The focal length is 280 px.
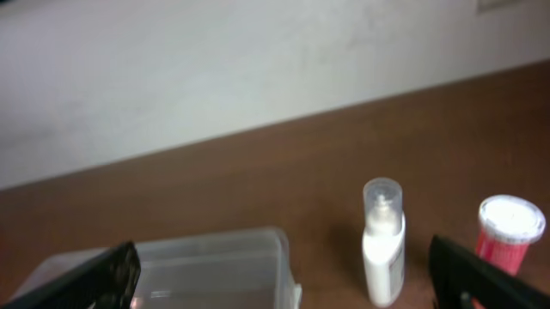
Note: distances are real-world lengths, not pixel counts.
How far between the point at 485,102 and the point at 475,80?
89 millimetres

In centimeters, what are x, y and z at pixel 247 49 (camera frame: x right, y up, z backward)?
(-5.1, 21.1, -56.4)

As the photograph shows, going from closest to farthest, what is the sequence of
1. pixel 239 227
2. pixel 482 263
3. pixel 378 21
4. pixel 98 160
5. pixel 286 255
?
1. pixel 482 263
2. pixel 286 255
3. pixel 239 227
4. pixel 378 21
5. pixel 98 160

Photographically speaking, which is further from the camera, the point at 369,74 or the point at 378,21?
the point at 369,74

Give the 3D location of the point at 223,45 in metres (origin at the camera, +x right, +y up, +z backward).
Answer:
(-0.098, 0.219, -0.560)

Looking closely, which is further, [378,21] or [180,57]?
[180,57]

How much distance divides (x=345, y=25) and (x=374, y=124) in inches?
7.83

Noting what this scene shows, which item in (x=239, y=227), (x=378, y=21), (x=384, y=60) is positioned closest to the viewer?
(x=239, y=227)

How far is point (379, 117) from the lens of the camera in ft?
1.807

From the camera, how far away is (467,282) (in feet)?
0.228

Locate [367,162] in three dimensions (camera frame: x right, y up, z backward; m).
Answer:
(0.157, -0.015, -0.461)

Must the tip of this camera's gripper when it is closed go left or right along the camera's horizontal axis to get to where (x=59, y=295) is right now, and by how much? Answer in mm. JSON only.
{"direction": "left", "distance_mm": 46}

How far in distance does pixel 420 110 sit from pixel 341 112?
0.152 metres

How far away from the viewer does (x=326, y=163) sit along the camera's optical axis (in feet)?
1.611

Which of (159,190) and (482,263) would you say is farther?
(159,190)

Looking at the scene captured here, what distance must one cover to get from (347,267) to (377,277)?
8.3 cm

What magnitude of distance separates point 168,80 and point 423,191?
1.758 feet

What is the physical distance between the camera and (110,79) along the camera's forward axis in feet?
2.004

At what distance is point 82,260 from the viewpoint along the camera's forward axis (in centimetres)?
33.7

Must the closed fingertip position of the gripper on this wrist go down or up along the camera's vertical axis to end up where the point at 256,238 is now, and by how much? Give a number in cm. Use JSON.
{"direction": "down", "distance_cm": 5.2}

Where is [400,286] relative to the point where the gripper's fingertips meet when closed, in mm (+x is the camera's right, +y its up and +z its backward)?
(135, -104, -195)

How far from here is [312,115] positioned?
63.1cm

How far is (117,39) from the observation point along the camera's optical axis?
55.9 centimetres

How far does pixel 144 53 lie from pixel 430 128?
0.572 meters

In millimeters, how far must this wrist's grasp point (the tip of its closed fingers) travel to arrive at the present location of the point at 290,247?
298

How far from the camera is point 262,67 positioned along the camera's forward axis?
585 millimetres

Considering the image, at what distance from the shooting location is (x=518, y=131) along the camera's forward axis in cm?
41.9
